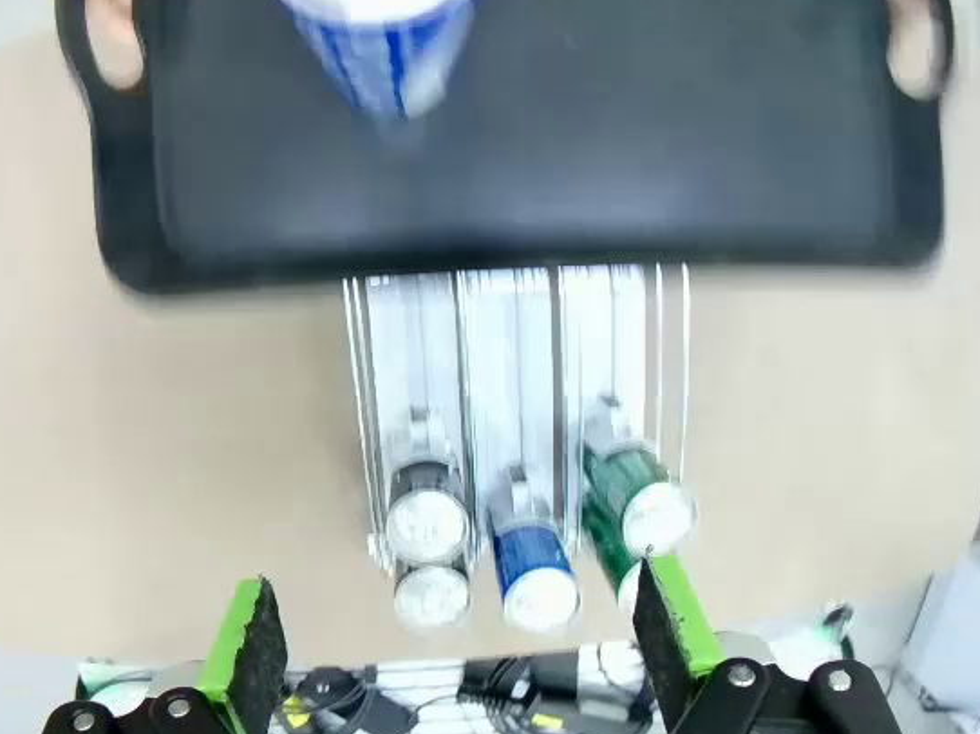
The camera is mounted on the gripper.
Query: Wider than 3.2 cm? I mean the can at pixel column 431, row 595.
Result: yes
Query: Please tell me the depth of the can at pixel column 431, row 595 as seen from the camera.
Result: 42.1 cm
